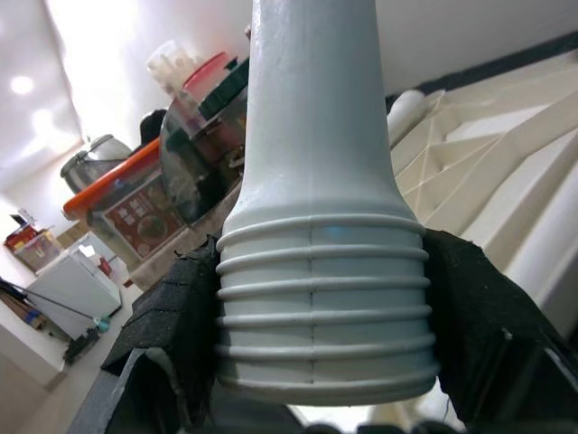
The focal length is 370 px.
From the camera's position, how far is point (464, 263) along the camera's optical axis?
0.246 feet

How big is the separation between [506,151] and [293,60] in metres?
0.34

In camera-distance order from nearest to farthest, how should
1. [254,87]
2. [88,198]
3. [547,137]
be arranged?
[254,87]
[547,137]
[88,198]

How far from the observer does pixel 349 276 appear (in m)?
0.07

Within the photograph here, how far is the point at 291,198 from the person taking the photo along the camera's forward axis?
74 mm

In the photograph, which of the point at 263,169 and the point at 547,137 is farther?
the point at 547,137

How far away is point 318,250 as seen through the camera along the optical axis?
67mm

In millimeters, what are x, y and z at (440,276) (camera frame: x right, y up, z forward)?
(31, -12, 77)

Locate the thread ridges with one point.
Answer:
[321, 298]

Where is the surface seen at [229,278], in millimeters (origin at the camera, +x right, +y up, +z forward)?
(-13, -13, 78)

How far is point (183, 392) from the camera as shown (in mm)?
66

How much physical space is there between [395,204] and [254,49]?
0.06 metres

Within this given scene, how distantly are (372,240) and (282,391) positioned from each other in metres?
0.03

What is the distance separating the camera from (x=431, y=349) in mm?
73

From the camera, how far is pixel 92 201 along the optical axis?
110.2 centimetres

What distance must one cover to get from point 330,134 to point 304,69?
1.7cm

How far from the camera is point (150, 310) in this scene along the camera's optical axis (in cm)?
7.0

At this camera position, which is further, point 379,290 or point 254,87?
point 254,87
